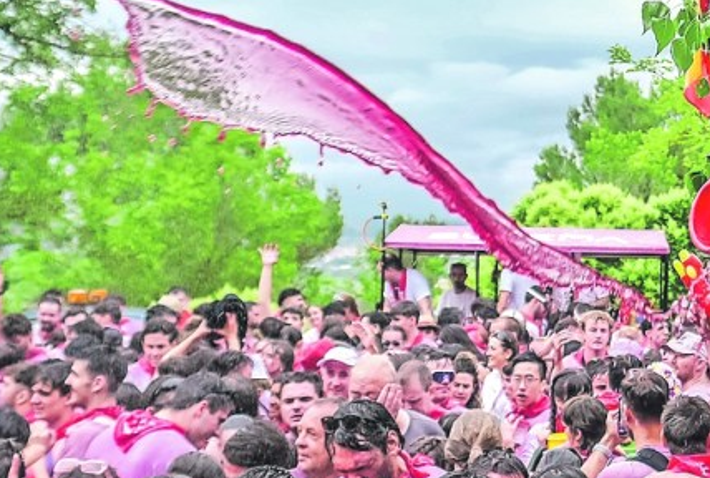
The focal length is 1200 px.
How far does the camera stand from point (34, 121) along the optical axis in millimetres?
22160

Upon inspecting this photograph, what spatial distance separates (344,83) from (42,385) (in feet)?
16.7

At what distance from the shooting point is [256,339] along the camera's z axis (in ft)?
41.8

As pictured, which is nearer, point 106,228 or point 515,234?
point 515,234

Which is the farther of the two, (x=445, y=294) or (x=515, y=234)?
(x=445, y=294)

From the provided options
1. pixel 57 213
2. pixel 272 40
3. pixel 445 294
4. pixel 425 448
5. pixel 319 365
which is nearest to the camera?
pixel 272 40

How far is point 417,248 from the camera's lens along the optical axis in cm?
1478

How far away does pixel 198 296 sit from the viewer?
3169 centimetres

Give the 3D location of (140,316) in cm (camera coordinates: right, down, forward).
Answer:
(-424, 153, 2392)

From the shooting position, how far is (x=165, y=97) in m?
3.18

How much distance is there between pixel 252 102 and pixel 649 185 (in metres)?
52.1

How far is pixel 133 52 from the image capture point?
3.15m

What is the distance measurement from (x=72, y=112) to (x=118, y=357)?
14.9 metres

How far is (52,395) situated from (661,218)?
23004mm

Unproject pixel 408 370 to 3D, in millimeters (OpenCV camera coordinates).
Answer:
(377, 921, 8353)

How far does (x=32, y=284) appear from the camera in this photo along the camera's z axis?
106 ft

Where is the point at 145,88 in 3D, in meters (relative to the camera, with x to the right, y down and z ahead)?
(-0.55, -0.40, 3.24)

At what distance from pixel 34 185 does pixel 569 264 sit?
20.3 meters

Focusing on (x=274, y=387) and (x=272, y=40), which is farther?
(x=274, y=387)

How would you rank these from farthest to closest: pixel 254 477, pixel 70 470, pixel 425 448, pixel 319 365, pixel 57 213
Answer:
1. pixel 57 213
2. pixel 319 365
3. pixel 425 448
4. pixel 70 470
5. pixel 254 477

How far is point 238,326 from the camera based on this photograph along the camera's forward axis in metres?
10.4

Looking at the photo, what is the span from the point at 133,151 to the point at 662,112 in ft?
46.9

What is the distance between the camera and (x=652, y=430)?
241 inches
